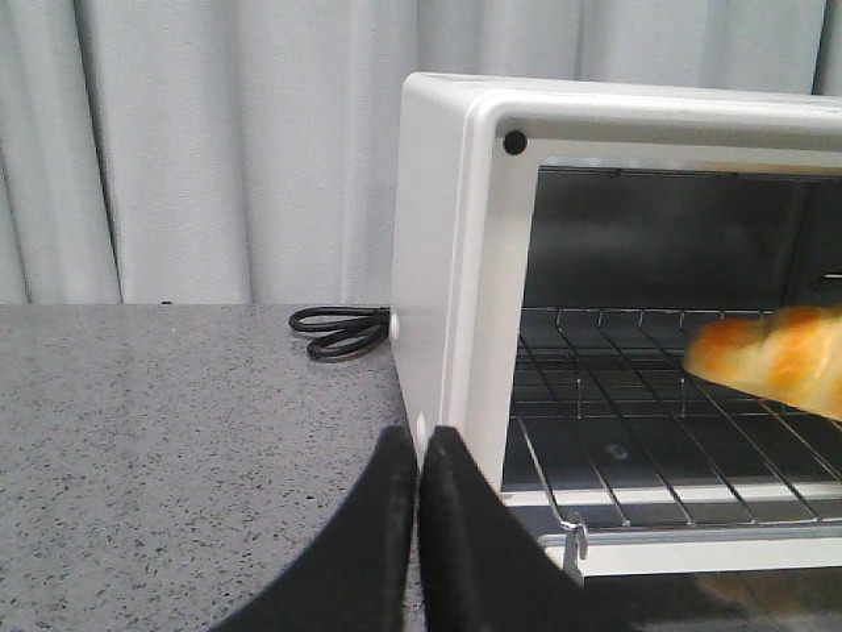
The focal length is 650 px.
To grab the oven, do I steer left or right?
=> right
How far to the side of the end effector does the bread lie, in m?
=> right: 0.162 meters
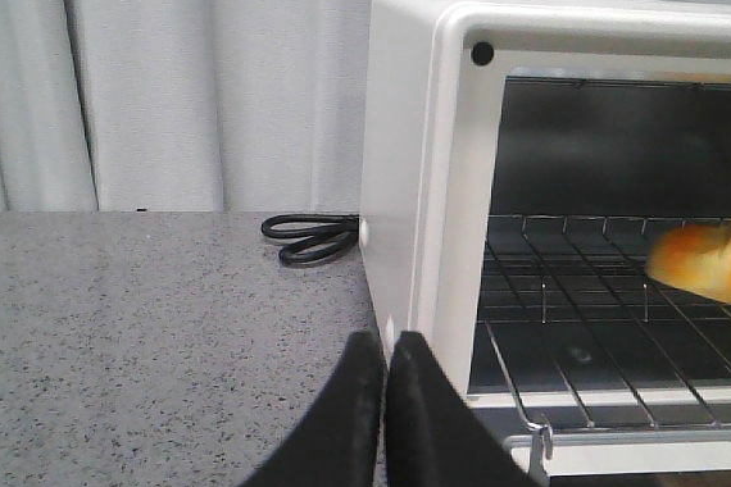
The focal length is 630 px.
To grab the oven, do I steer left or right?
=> right
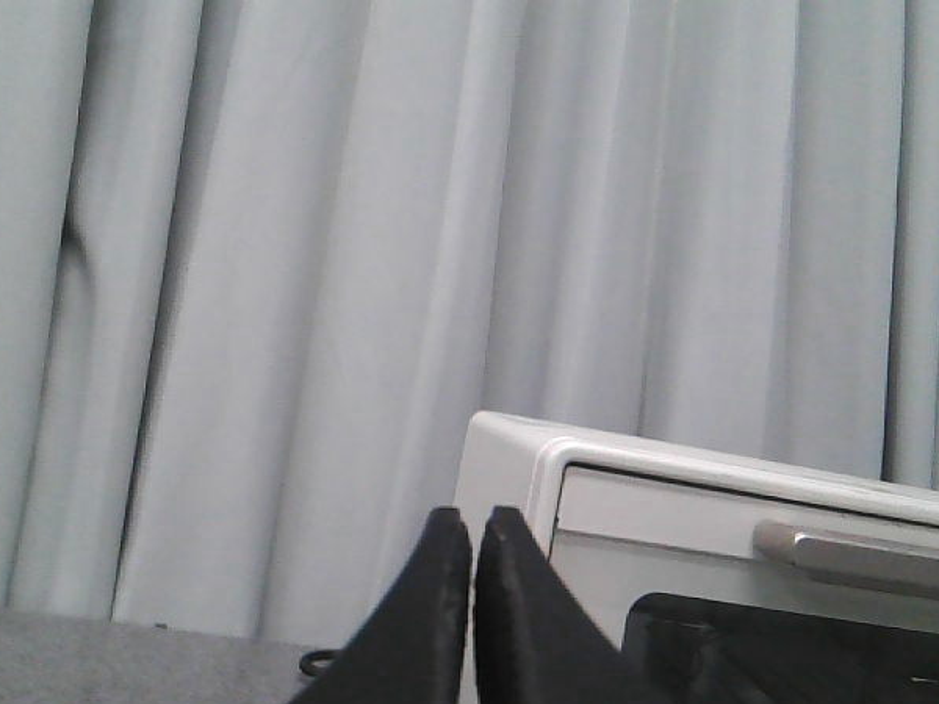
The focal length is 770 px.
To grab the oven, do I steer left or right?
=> right
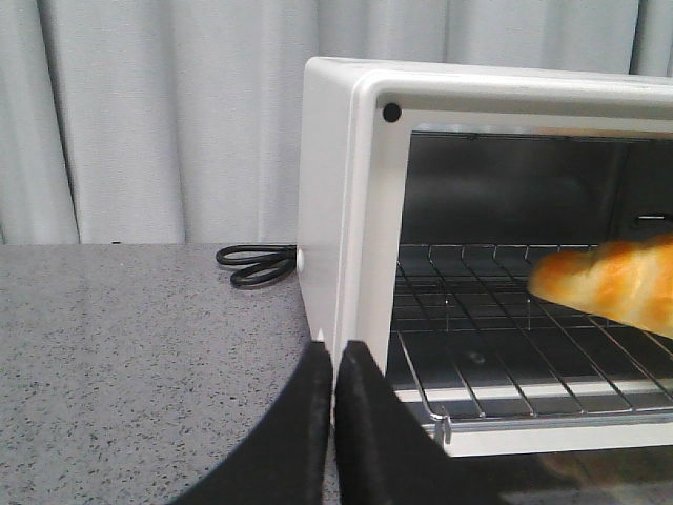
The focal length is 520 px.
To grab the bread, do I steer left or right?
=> right
